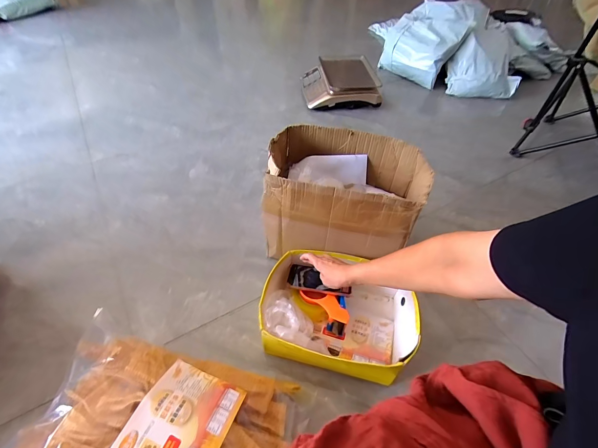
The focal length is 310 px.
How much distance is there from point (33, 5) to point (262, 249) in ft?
7.803

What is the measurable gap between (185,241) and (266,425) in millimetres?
547

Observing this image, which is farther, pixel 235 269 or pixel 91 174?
pixel 91 174

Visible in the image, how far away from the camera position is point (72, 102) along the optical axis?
1.269m

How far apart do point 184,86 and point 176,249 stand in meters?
0.919

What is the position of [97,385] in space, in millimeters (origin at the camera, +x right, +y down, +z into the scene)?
(-331, 266, 504)

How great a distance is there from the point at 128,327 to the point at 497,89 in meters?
1.774

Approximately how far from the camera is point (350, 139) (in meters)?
0.756

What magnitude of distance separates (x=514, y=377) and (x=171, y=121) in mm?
1360

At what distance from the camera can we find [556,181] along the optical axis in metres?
1.301

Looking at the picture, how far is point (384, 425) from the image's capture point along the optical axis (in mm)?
303

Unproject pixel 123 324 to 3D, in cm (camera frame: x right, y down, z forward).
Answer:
(-40.6, 23.3, 70.8)

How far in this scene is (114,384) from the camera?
0.515 metres

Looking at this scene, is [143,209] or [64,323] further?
[143,209]

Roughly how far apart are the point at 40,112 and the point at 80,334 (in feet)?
3.413

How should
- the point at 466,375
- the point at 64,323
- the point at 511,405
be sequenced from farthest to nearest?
the point at 64,323 > the point at 466,375 > the point at 511,405

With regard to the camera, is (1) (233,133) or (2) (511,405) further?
(1) (233,133)

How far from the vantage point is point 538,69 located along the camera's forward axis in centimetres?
151.2

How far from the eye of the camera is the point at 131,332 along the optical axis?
0.709 m

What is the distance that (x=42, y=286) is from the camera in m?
0.769

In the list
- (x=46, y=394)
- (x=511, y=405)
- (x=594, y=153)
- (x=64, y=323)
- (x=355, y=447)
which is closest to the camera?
(x=355, y=447)

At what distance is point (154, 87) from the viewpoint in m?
1.425

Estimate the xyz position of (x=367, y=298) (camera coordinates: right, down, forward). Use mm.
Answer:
(176, 194, 790)
